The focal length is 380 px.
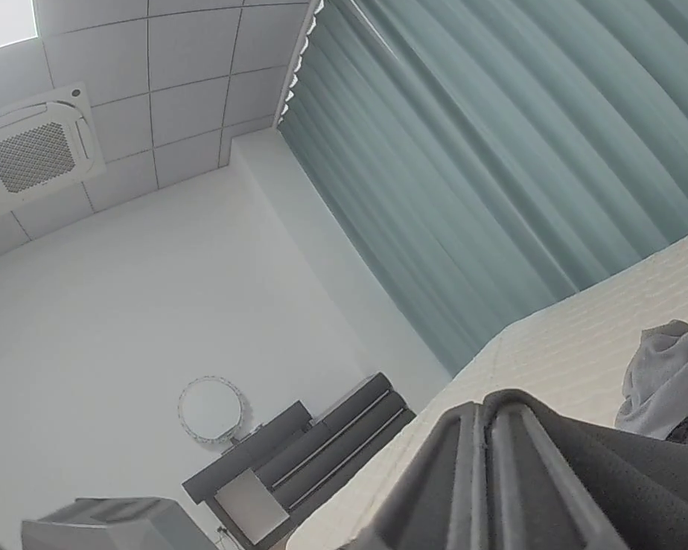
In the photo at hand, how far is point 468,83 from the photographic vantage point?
176.6 cm

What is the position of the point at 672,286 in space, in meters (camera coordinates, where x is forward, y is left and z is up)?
(0.802, -0.873, -0.066)

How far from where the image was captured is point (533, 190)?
176.2cm

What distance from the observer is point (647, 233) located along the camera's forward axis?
1.355 metres

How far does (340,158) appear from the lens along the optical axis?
303.0cm

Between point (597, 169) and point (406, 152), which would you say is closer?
point (597, 169)

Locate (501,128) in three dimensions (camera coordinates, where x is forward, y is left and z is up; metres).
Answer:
(1.737, -0.770, 0.737)

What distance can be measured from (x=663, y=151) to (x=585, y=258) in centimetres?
69.7

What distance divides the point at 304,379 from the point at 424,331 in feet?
3.454

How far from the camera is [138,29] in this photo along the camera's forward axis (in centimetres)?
196.2

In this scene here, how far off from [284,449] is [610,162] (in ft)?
8.918

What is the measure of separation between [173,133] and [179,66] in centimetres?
68.1

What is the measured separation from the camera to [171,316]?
10.513 feet

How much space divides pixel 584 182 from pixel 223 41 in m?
2.452

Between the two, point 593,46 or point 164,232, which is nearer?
point 593,46

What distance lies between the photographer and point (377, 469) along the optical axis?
4.513 ft

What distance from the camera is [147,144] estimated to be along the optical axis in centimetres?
292.4

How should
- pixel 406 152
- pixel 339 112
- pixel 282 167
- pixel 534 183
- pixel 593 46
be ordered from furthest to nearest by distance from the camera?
pixel 282 167
pixel 339 112
pixel 406 152
pixel 534 183
pixel 593 46

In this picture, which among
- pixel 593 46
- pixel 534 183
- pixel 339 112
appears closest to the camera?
pixel 593 46

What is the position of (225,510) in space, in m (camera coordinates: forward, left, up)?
(2.616, 0.900, -1.617)

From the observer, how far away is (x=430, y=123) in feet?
6.948

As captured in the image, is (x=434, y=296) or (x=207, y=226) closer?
(x=434, y=296)

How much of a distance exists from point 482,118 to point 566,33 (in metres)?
0.639
